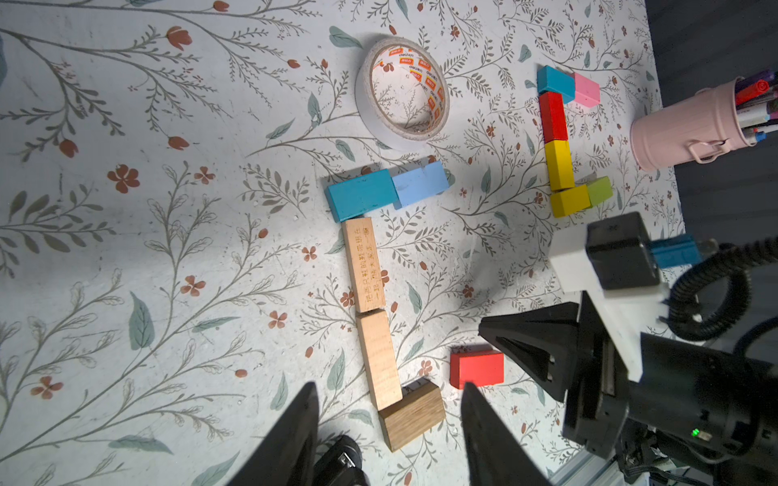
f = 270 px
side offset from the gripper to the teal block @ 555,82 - 222 millimeters to the right
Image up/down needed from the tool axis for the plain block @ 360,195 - up
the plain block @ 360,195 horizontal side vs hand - left
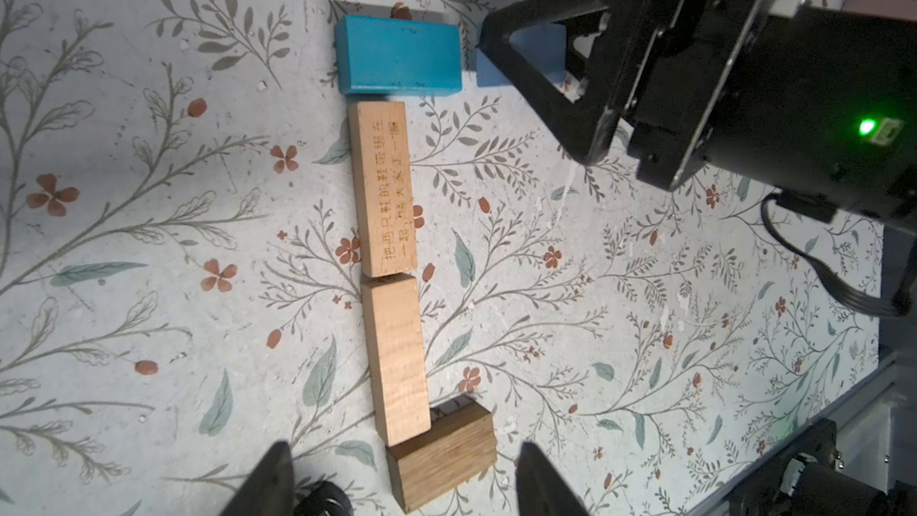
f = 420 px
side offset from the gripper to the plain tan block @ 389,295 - 6 millimeters to the left
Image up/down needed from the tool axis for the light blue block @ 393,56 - up
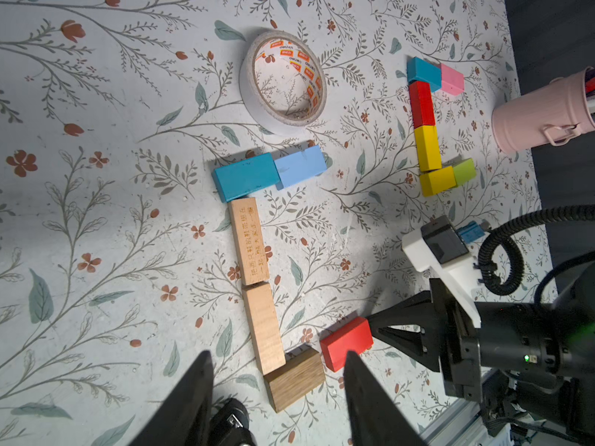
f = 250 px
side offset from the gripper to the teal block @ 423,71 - 212 millimeters to the right
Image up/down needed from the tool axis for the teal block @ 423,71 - up
